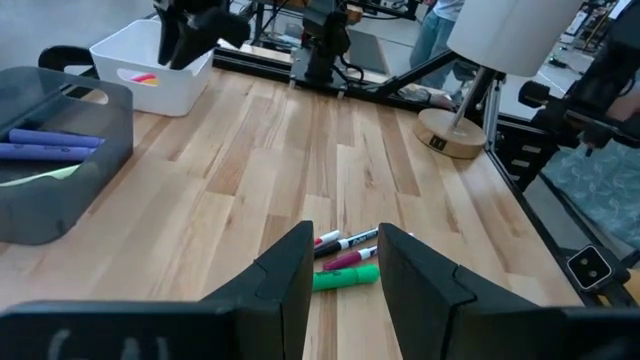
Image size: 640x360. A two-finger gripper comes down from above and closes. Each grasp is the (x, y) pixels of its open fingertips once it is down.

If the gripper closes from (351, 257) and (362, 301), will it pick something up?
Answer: No

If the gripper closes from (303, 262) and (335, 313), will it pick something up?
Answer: Yes

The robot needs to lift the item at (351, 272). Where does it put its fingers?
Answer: [[309, 283], [379, 277]]

